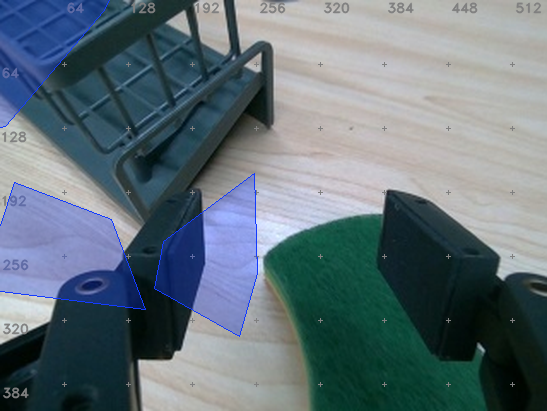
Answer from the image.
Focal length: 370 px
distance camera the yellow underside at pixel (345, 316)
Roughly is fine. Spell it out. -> fourteen centimetres
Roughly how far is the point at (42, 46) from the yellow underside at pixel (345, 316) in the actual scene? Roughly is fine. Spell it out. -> twenty-five centimetres
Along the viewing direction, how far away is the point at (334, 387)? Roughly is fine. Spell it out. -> thirteen centimetres
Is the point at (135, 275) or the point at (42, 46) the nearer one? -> the point at (135, 275)
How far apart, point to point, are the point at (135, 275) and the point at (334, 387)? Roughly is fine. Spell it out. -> nine centimetres
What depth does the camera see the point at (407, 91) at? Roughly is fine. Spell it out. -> twenty-three centimetres
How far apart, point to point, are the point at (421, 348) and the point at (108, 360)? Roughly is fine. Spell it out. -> eleven centimetres
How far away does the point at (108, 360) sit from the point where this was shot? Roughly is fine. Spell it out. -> five centimetres
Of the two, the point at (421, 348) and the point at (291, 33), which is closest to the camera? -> the point at (421, 348)
